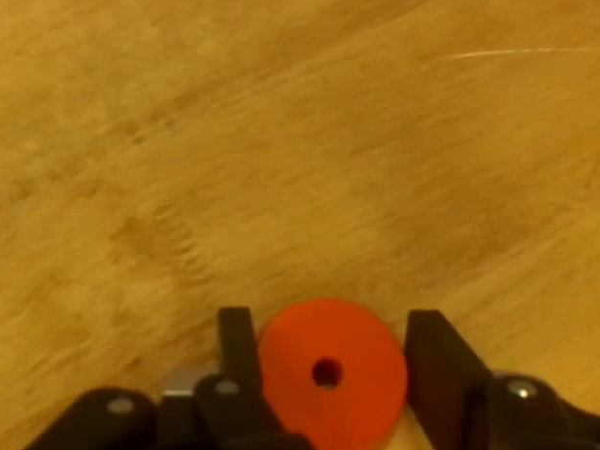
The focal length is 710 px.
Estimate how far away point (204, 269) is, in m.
0.184
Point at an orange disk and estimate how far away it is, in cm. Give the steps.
Position in the image: (335, 409)
Endpoints: (270, 320), (396, 427)
Size in pixels = √((396 − 270)² + (427 − 320)²) = 165 px
True size ≈ 3.8 cm
Distance from the camera = focal length × true size / size in pixels = 710 × 3.8 / 165 = 16.4 cm
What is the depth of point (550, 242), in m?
0.190
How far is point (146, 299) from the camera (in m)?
0.181
